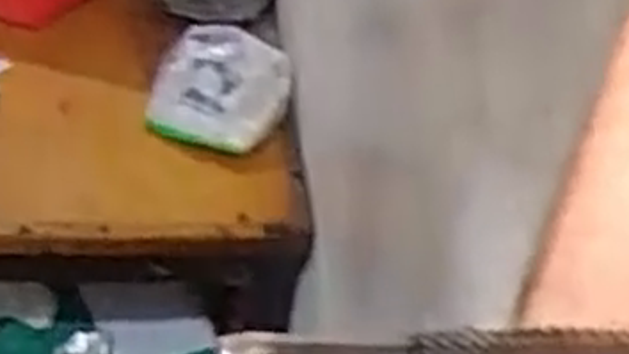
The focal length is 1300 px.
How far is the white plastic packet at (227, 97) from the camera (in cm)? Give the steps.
Edge pixels: (147, 97), (291, 97)
Real span: about 12.8 cm
Span in pixels = 291 - 147 = 144 px
Depth = focal length * real span / span in pixels = 1300 * 12.8 / 144 = 115.6 cm
